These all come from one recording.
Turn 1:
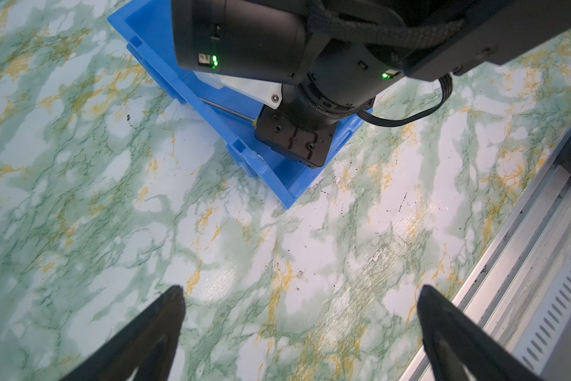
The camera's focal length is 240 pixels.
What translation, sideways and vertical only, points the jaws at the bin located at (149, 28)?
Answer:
0.146 m to the left, then 0.095 m up
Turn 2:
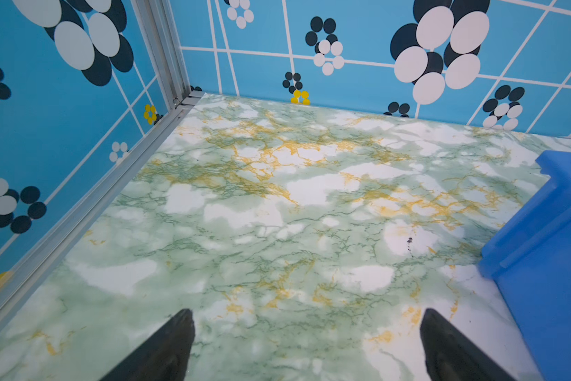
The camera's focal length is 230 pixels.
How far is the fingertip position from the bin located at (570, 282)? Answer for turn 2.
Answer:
0.198 m
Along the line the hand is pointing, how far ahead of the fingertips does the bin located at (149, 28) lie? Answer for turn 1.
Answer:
0.225 m
